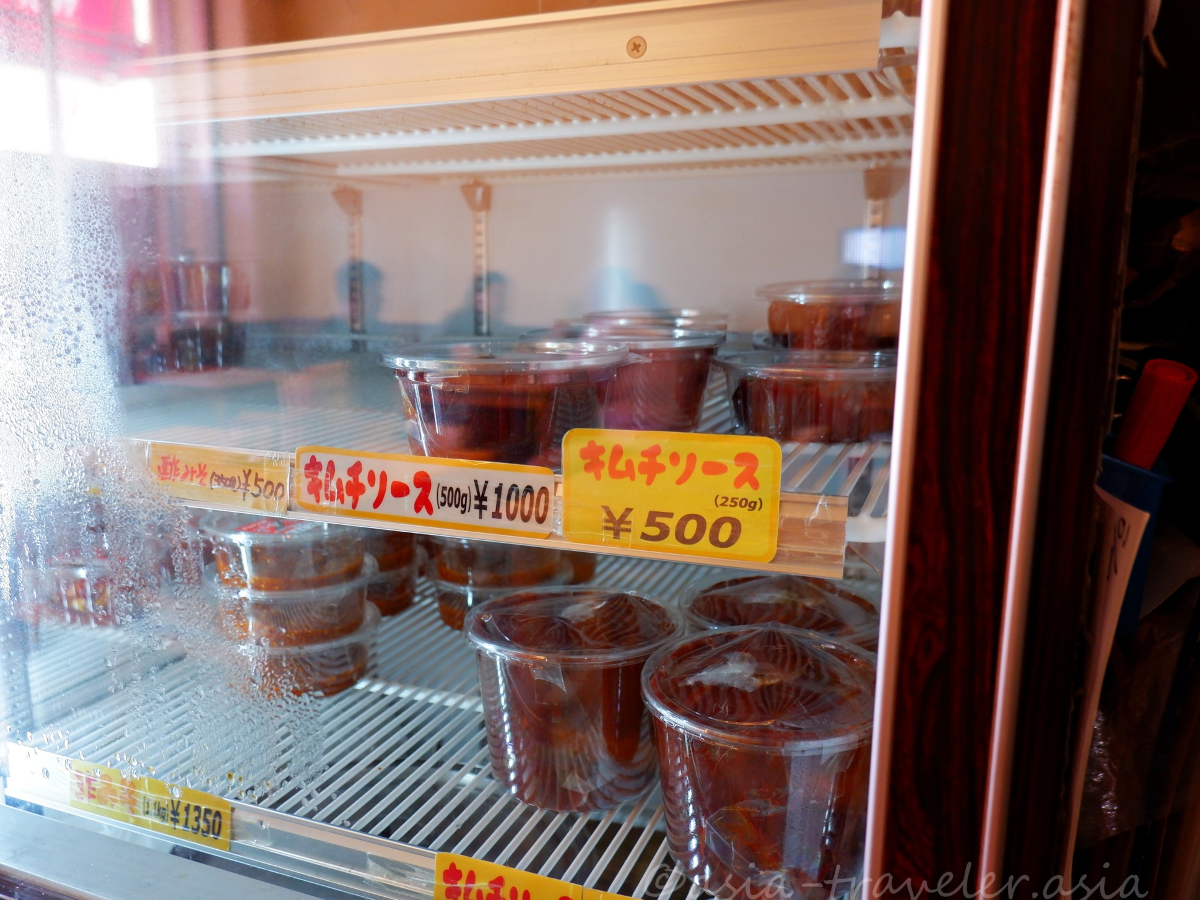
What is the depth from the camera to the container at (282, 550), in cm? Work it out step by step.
Opposite edges: (201, 536), (365, 553)
True size parallel to the image plane ≈ 12.6 cm
Apparent size = √((365 − 201)² + (553 − 536)²) = 165 px
Focal length ≈ 1010 px
Depth = focal length × true size / apparent size = 1010 × 12.6 / 165 = 77.1 cm
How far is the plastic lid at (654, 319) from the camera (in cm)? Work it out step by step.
Opposite edges: (584, 314), (727, 320)
True size parallel to the image plane ≈ 12.8 cm
Apparent size = √((727 − 584)² + (320 − 314)²) = 143 px
Depth = focal length × true size / apparent size = 1010 × 12.8 / 143 = 90.4 cm
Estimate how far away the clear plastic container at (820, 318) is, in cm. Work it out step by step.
Opposite edges: (758, 293), (901, 293)
True size parallel to the image plane ≈ 10.5 cm
Apparent size = 901 − 758 = 143 px
Depth = focal length × true size / apparent size = 1010 × 10.5 / 143 = 74.2 cm
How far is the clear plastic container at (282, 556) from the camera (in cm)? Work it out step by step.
Opposite edges: (201, 533), (365, 551)
True size parallel to the image plane ≈ 12.7 cm
Apparent size = √((365 − 201)² + (551 − 533)²) = 165 px
Depth = focal length × true size / apparent size = 1010 × 12.7 / 165 = 77.7 cm
